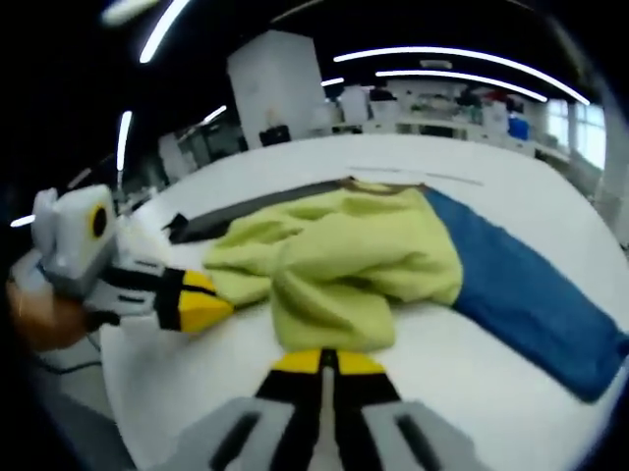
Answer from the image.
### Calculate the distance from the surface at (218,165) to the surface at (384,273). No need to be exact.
1.48 m.

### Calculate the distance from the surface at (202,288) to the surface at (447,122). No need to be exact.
2.57 m.

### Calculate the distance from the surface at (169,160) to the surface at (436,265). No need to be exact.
6.25 m.

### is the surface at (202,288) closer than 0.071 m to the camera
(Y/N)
N.

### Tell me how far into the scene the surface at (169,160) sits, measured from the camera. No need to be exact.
3.97 m.

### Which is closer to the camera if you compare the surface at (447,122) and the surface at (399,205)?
The surface at (399,205).

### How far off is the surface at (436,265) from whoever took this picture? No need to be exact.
0.14 m.

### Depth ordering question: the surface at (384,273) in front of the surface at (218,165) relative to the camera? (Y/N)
Y.

